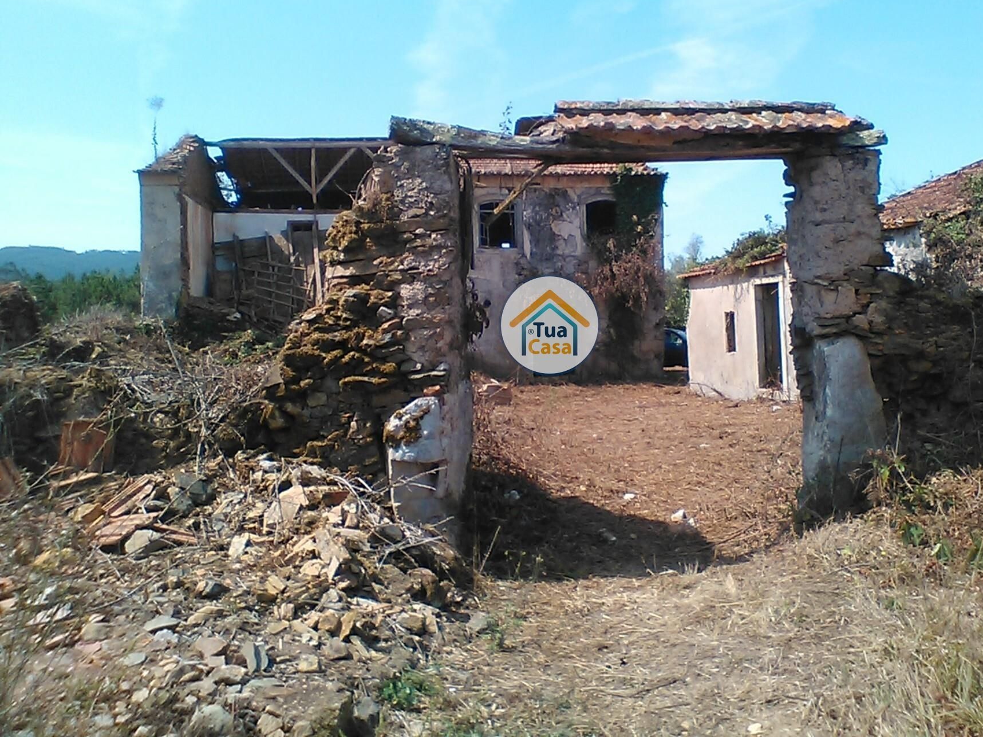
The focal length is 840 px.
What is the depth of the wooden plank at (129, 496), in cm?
554.3
